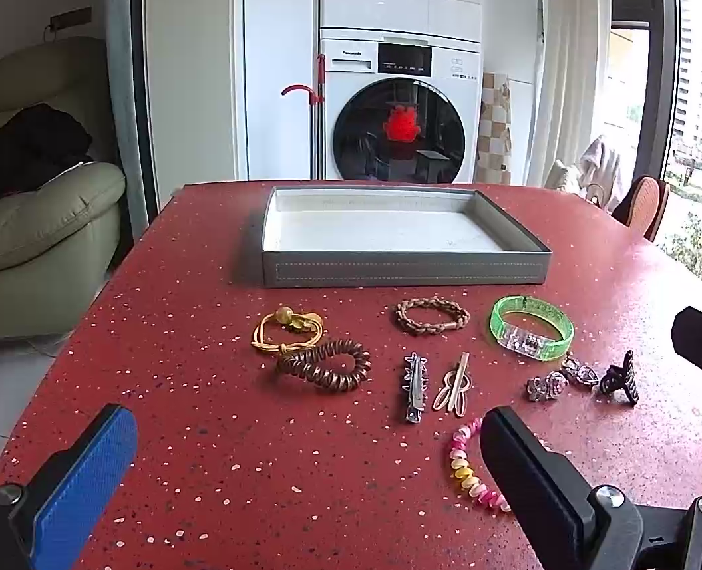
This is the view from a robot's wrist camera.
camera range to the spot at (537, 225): 56 centimeters.
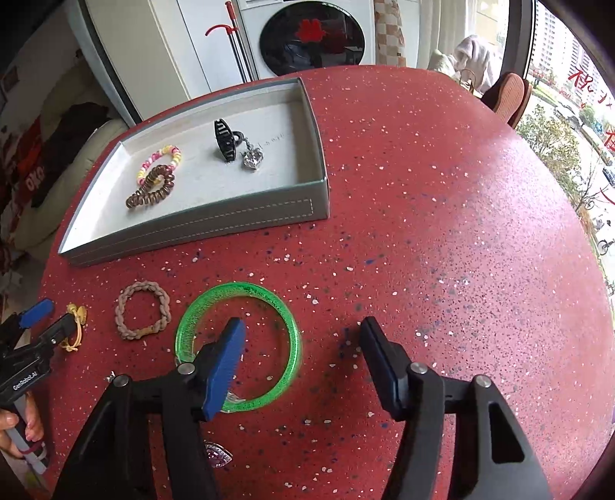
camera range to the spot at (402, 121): 21 centimeters.
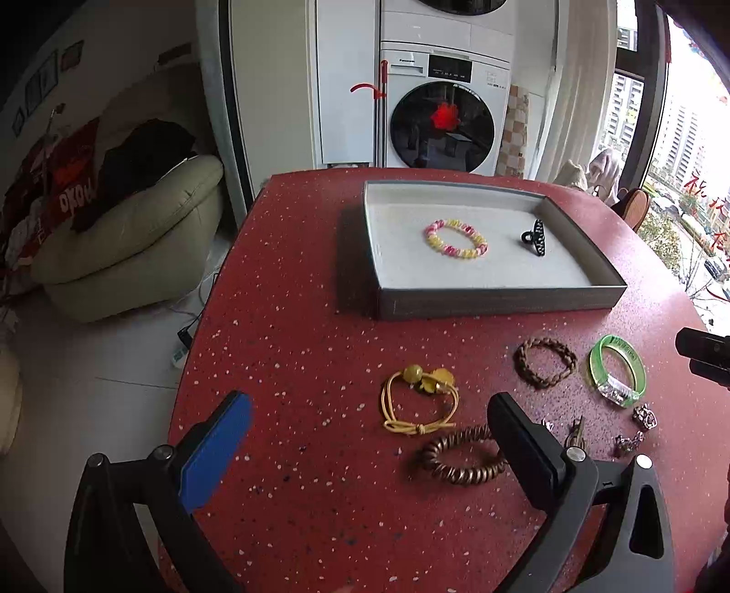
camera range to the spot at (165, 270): 75 centimeters.
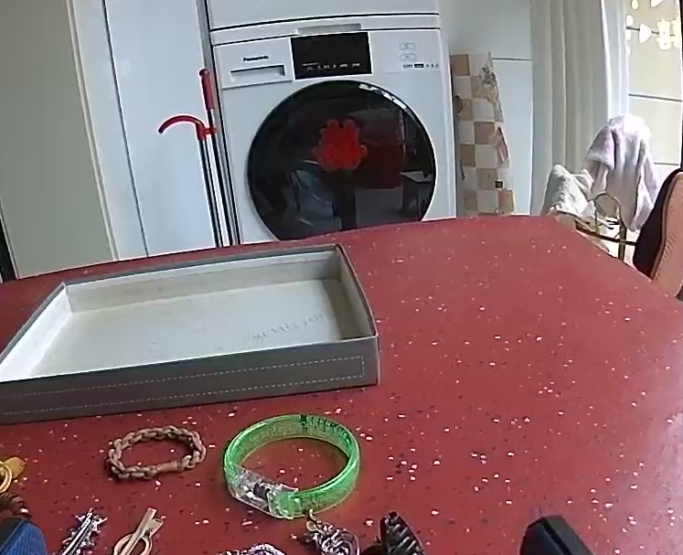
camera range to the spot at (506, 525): 25 centimeters.
